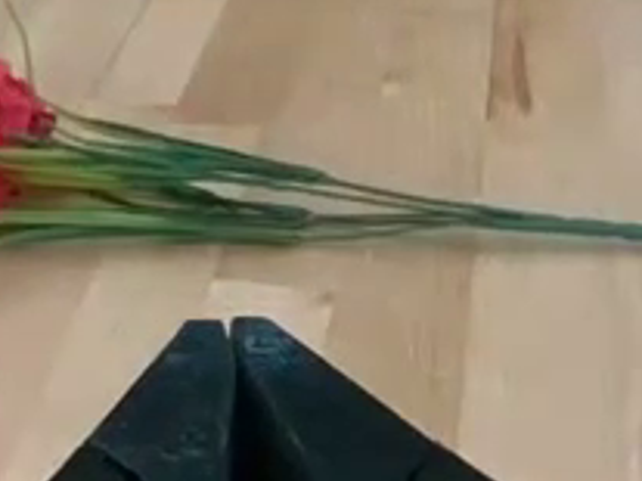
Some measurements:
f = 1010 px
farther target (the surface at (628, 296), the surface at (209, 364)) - the surface at (628, 296)
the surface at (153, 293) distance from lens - 390 mm
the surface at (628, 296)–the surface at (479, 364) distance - 62 mm
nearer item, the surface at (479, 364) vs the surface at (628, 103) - the surface at (479, 364)
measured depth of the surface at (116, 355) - 367 mm
